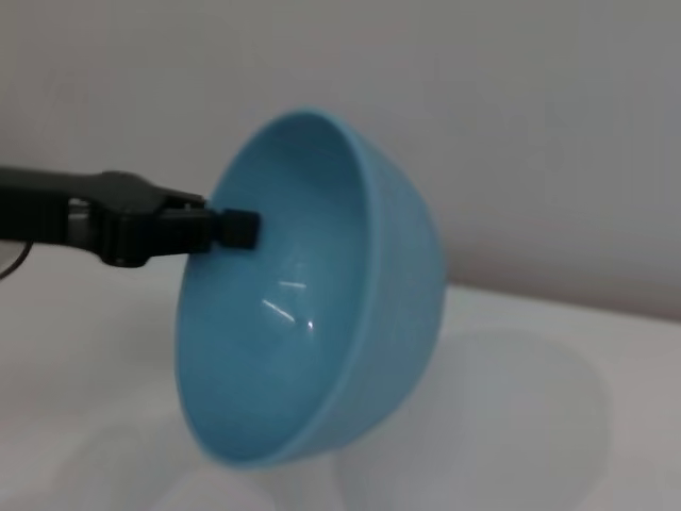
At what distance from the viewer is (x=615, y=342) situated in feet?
1.355

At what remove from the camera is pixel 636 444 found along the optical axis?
1.147 ft

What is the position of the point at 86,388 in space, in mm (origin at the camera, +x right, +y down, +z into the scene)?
(-219, 110, 544)

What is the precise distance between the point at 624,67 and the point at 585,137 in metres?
0.050

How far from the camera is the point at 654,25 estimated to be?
327 millimetres

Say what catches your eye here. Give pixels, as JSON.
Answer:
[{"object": "bowl", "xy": [318, 341]}]

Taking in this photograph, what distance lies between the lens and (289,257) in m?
0.382

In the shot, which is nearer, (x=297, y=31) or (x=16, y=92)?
(x=297, y=31)

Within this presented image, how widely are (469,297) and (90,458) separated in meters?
0.302

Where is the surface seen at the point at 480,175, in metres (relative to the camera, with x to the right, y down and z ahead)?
(0.093, -0.057, 0.452)

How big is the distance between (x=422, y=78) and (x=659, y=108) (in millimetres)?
142

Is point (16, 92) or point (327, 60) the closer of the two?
point (327, 60)

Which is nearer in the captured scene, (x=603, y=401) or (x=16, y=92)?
(x=603, y=401)

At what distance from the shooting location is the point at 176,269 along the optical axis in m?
0.673

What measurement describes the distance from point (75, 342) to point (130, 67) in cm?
26.3

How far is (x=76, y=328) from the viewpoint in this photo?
2.078 ft

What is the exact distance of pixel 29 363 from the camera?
60.5 centimetres

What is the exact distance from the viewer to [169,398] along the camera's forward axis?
0.500 m
